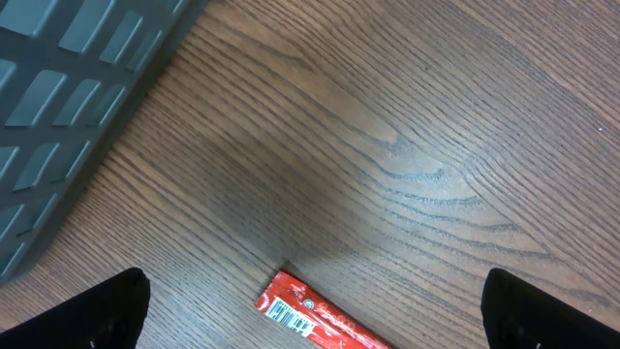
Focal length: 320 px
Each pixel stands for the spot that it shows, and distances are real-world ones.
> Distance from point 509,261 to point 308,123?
0.168 m.
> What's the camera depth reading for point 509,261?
0.216 m.
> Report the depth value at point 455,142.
0.211 m.
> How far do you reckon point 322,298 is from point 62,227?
0.197 m.
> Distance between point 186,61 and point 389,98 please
0.141 m.
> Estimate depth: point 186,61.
0.215 m.
